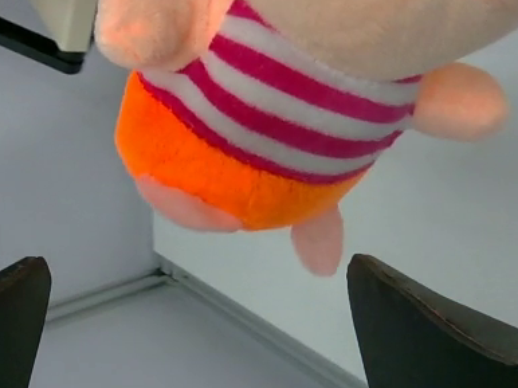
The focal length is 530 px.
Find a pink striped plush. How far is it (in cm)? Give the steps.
Location: (301, 121)
Edge pixels: (246, 163), (297, 50)
Size in the image = sqrt((297 - 246)^2 + (163 - 50)^2) = 124 px
True size: about 3.1 cm
Distance from the camera = focal length * true size / size in the image = 530 * 3.1 / 124 = 13.2 cm
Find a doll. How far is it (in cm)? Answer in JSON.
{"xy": [283, 61], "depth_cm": 12.0}
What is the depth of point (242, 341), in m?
0.73
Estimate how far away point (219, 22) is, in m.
0.12
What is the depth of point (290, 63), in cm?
12.0
